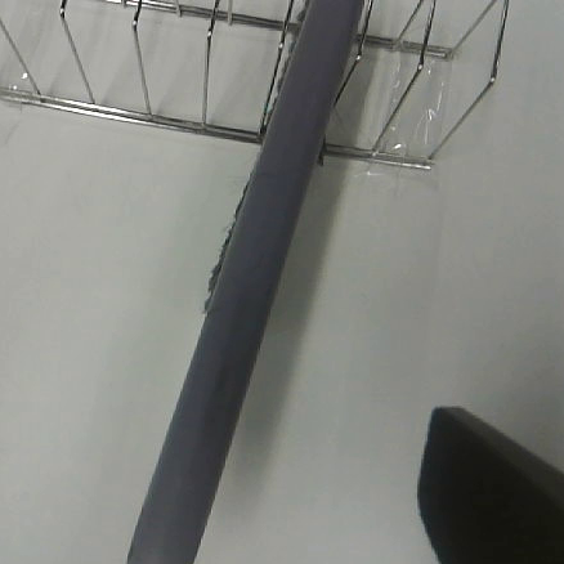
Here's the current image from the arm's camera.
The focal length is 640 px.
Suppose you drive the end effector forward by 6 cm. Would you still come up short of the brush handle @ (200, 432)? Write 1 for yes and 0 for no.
1

